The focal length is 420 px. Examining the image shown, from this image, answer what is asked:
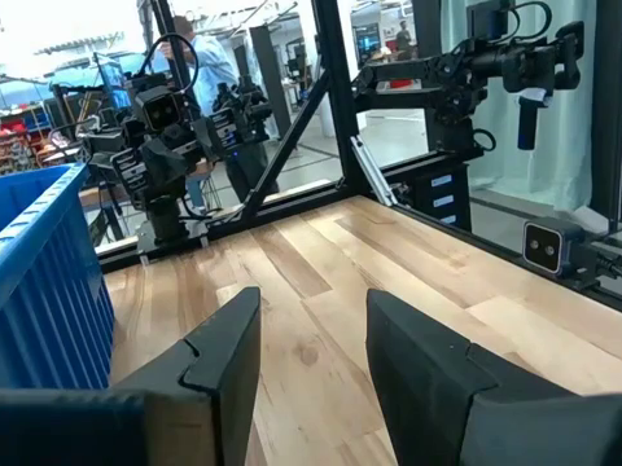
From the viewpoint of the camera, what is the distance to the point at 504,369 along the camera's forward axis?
0.222 ft

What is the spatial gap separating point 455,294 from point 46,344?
36.9cm

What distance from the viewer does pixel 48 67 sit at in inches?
144.41

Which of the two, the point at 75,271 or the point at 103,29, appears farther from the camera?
the point at 103,29

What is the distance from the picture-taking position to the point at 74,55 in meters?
3.710

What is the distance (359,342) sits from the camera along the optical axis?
0.400m

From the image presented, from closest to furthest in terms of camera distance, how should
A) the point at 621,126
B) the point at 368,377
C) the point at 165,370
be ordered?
the point at 165,370, the point at 368,377, the point at 621,126

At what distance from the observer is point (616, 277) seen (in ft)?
1.328

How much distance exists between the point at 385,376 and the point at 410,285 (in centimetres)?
39.4

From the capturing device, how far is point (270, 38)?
138.75 inches

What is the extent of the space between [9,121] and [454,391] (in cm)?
449.8

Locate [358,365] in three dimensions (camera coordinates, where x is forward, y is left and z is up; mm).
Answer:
(372, -41, -117)

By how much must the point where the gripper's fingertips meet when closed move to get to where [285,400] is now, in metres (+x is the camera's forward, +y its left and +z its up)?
(0.239, 0.024, -0.120)

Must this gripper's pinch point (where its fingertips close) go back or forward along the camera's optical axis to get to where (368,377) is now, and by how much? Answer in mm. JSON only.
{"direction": "forward", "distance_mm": 246}

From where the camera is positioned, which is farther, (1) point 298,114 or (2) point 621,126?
(2) point 621,126

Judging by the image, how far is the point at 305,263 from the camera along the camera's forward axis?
0.578 metres

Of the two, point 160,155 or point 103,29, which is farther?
point 103,29

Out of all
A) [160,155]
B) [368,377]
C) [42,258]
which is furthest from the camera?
[160,155]

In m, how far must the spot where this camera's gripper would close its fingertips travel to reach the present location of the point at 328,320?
0.342

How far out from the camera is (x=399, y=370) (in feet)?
0.276

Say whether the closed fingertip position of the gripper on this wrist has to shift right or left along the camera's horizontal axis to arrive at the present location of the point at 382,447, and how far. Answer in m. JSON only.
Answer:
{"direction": "right", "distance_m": 0.047}

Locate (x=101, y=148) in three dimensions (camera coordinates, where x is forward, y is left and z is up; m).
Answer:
(0.646, 0.334, 0.135)

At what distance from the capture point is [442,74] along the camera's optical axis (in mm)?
795

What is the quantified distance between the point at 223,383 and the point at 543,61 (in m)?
0.715

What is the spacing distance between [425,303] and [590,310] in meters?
0.140

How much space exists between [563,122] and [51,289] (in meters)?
2.321

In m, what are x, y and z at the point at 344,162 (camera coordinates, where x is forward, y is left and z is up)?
(0.786, -0.060, 0.131)
